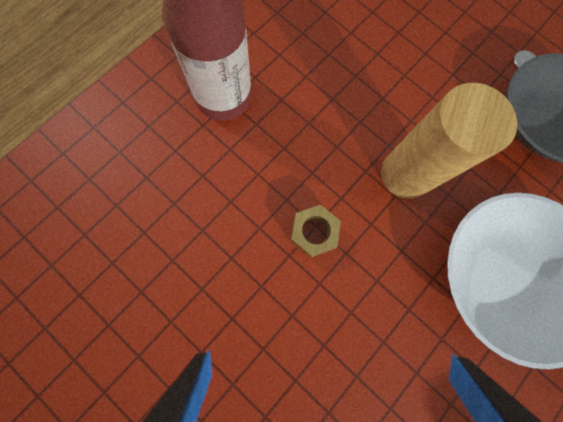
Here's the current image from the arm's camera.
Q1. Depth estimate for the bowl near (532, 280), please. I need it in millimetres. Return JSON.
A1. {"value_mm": 238}

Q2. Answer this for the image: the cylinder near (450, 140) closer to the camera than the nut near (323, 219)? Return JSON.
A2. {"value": true}

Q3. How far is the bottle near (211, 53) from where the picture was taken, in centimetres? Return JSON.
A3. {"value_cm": 18.3}

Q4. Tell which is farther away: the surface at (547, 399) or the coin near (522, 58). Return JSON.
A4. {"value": "coin near (522, 58)"}

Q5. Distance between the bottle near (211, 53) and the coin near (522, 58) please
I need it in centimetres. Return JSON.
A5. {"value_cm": 27.0}

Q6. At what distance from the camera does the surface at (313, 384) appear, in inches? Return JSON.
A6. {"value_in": 8.7}

